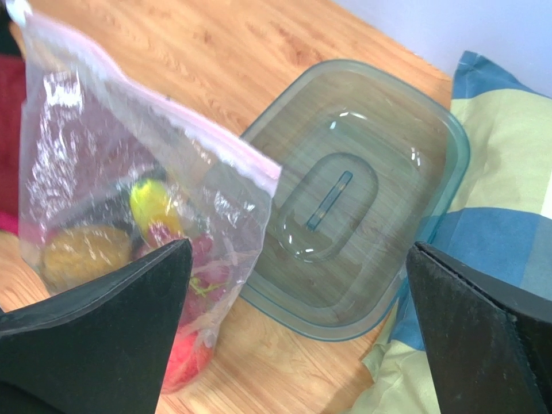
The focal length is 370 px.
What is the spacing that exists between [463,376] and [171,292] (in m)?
0.094

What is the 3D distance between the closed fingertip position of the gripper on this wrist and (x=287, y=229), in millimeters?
342

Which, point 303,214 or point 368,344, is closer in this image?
point 368,344

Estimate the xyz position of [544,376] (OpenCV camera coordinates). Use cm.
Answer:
(4.8, 3.0, 6.2)

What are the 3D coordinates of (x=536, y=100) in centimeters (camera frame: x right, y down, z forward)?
(32.4, -13.2, 43.6)

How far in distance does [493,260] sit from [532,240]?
40mm

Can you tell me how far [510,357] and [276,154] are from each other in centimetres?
48.2

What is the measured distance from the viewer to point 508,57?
1.750 ft

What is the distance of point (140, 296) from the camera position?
10.6 centimetres

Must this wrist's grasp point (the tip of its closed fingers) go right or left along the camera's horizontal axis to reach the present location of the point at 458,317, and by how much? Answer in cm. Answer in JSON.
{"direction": "right", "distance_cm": 4.1}

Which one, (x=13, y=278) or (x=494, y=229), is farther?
(x=13, y=278)

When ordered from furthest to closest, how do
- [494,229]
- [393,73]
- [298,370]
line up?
1. [393,73]
2. [298,370]
3. [494,229]

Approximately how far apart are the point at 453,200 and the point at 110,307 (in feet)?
1.391

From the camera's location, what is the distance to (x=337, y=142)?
1.817ft

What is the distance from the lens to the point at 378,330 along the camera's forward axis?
17.32 inches

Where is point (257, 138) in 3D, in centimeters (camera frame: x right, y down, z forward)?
(-2.3, -8.6, 46.7)

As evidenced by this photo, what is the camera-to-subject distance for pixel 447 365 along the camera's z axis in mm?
105

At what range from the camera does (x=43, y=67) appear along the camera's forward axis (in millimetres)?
270

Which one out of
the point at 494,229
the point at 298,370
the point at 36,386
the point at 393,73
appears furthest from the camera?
the point at 393,73

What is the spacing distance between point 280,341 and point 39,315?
0.380 m

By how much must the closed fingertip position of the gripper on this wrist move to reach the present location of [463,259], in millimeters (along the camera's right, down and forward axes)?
(177, 35, 206)

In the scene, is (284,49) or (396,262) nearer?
(396,262)

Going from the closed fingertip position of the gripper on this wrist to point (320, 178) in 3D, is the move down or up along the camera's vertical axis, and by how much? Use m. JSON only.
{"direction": "up", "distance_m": 0.057}

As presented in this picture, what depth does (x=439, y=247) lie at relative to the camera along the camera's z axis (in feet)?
1.274

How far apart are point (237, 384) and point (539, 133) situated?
0.442 meters

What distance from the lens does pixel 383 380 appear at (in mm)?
344

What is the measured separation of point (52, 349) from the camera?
0.070 m
